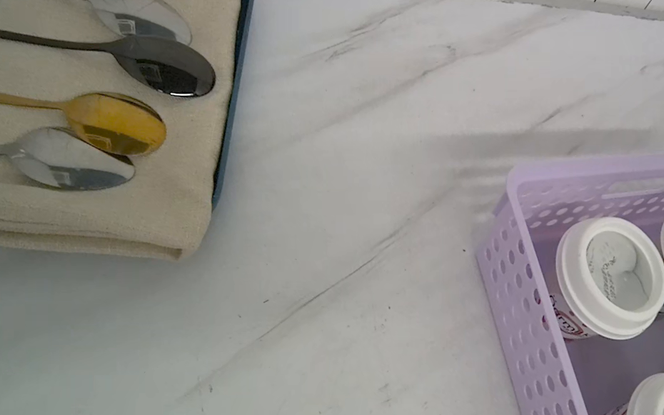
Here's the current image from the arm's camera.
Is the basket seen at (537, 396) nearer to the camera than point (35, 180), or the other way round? The basket seen at (537, 396)
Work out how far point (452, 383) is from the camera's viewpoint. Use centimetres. Approximately 29.2 cm
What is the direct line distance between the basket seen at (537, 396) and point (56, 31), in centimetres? Approximately 35.8 cm
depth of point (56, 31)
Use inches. Approximately 13.8 in
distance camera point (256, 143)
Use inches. Approximately 13.8 in
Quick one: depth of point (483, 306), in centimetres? Approximately 31.7 cm
